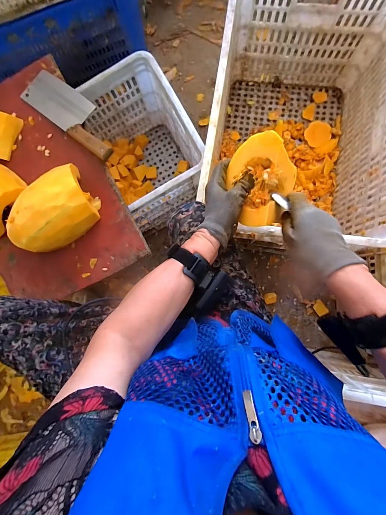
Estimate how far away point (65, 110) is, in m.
0.560
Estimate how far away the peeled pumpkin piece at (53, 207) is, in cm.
52.0
